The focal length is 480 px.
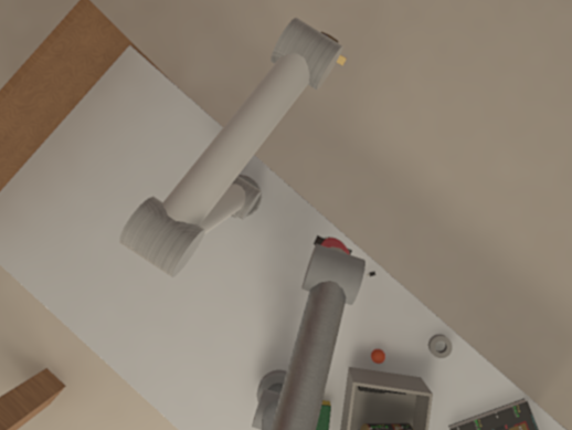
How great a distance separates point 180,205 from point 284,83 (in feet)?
0.891

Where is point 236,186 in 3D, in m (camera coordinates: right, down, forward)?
(-0.122, -0.072, 1.186)

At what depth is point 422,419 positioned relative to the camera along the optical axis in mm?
1256

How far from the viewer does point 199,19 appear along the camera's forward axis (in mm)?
1981

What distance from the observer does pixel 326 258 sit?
0.891m

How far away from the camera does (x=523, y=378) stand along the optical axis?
6.416ft

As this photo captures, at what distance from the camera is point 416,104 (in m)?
1.957

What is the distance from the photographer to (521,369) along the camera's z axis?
76.98 inches

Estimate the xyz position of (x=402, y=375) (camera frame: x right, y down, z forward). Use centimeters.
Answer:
(31.9, 43.6, 133.3)

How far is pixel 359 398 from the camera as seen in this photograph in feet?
4.400

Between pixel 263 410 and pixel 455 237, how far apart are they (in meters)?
1.152

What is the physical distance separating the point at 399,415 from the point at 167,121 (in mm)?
1039

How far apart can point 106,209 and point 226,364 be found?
55.1cm

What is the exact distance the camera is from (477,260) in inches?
77.01

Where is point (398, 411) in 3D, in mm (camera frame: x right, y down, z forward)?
(307, 536, 1338)

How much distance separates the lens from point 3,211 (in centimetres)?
137.0

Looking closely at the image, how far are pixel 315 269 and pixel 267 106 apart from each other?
30.4 cm

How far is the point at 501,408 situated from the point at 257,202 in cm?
86.5
